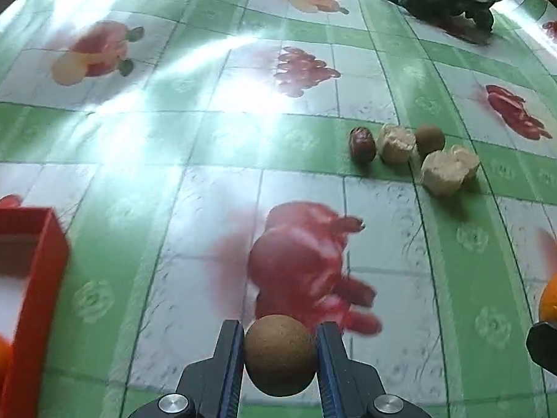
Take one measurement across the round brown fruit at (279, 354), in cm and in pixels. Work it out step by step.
Physical size ≈ 2.6 cm
Edges: (276, 314), (284, 396)
Size in pixels = √((284 − 276)² + (396 − 314)²) = 82 px
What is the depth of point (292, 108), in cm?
26.7
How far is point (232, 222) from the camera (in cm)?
20.3
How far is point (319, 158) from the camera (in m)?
0.236
